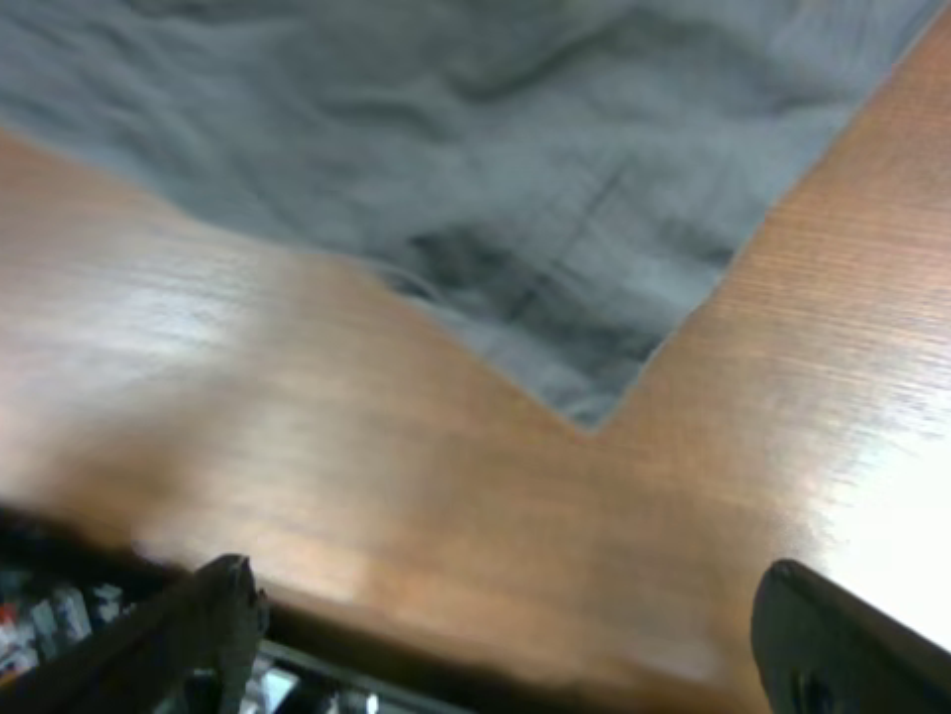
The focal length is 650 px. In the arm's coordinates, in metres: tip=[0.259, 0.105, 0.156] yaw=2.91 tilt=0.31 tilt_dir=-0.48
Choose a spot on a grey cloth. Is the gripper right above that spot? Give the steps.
Grey cloth: at (535, 149)
Spot straight below the gripper: (637, 306)
Gap right in the image ~ -0.041 m
Gap up in the image ~ 0.054 m
Image right, in the arm's axes = (cos(yaw), sin(yaw)) = (cos(2.91), sin(2.91)) = (-0.973, 0.230)
Image up, in the arm's axes = (-sin(yaw), cos(yaw)) = (-0.230, -0.973)
Move = gap right * image right + gap up * image up = -0.041 * (-0.973, 0.230) + 0.054 * (-0.230, -0.973) = (0.027, -0.062) m
Target = tip + move = (0.259, 0.105) + (0.027, -0.062) = (0.286, 0.043) m
Length of the move = sqrt(0.027**2 + (-0.062)**2) = 0.068 m
Lined up (within 0.02 m)? 0.068 >= 0.02, so no
